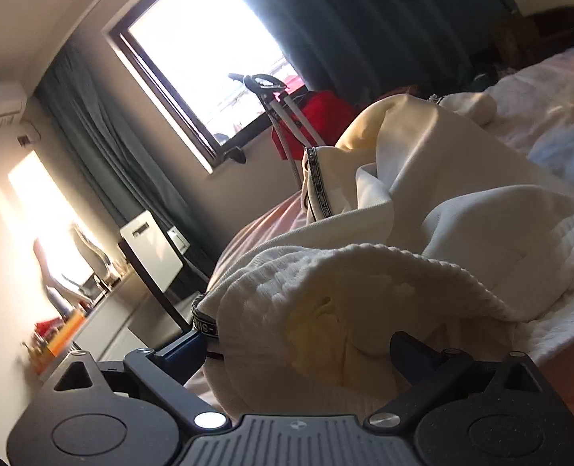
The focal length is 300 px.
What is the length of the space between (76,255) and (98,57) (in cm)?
141.0

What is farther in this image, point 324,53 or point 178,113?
point 178,113

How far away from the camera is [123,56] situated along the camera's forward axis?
1.591 metres

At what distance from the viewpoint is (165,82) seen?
67.95 inches

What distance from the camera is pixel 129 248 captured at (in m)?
1.183

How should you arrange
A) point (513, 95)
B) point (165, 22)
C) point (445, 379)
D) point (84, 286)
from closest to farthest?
point (445, 379) → point (513, 95) → point (84, 286) → point (165, 22)

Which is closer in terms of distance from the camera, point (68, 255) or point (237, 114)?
point (68, 255)

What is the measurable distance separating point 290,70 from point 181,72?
2.460 ft

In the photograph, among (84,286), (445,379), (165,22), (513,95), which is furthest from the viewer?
(165,22)

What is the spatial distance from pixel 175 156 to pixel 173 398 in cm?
196.6

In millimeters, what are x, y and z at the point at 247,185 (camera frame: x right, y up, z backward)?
(-243, 297, -1830)

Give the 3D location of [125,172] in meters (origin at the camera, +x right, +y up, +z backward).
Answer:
(-1.063, 0.422, -1.738)

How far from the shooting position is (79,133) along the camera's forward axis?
1.630 metres

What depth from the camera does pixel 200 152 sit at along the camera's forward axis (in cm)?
186.3

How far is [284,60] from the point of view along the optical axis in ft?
5.161

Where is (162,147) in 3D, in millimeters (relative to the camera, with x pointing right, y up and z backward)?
(-823, 581, -1800)

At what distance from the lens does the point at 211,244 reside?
75.88 inches

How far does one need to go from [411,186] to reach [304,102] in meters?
1.167

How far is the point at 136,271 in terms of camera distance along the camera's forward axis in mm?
1208

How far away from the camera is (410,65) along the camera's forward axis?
1380 mm

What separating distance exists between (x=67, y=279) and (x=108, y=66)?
1453mm

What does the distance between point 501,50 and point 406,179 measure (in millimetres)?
1683

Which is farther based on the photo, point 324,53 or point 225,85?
point 225,85
